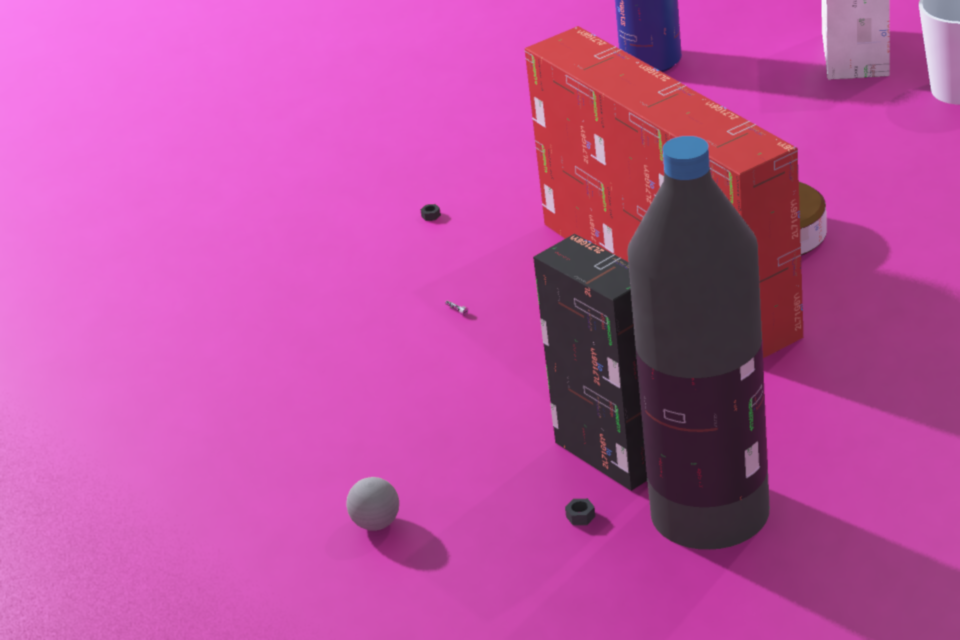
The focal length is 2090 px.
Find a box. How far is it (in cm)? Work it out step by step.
Location: (592, 357)
Opposite edges: (577, 235), (604, 473)
Size in pixels = √((604 − 577)² + (473 − 235)²) = 240 px
True size ≈ 18.7 cm
Distance from the camera = focal length × true size ÷ size in pixels = 2090 × 18.7 ÷ 240 = 162.8 cm
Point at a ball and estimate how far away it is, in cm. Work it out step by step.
Location: (373, 503)
Opposite edges: (354, 485), (391, 522)
Size in pixels = √((391 − 354)² + (522 − 485)²) = 52 px
True size ≈ 3.9 cm
Distance from the camera = focal length × true size ÷ size in pixels = 2090 × 3.9 ÷ 52 = 156.8 cm
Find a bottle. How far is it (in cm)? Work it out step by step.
Location: (699, 357)
Opposite edges: (636, 346), (761, 339)
Size in pixels = √((761 − 636)² + (346 − 339)²) = 125 px
True size ≈ 8.5 cm
Distance from the camera = focal length × true size ÷ size in pixels = 2090 × 8.5 ÷ 125 = 142.1 cm
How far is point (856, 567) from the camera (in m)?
1.476
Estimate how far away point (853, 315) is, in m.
1.725
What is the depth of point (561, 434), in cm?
161.6
